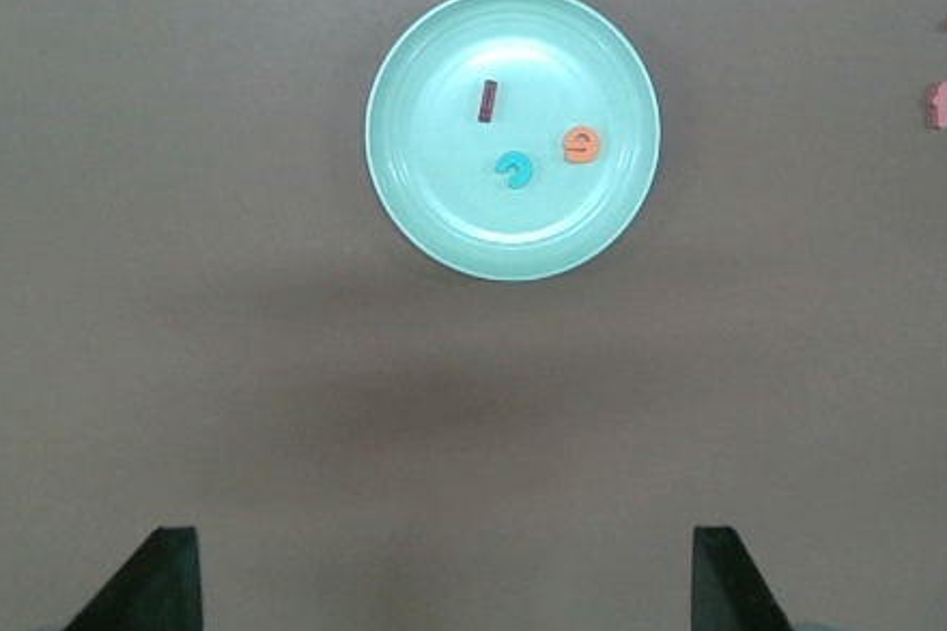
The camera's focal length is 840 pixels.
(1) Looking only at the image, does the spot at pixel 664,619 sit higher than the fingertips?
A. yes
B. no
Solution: B
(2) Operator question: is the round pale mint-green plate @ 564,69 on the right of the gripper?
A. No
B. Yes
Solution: B
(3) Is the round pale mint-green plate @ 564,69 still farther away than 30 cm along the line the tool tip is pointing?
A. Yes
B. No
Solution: A
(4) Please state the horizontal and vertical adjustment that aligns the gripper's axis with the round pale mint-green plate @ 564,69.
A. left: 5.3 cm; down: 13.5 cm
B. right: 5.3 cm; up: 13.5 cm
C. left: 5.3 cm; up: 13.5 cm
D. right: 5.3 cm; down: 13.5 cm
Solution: B
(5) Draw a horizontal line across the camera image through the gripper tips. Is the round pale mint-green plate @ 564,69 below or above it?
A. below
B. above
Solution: B
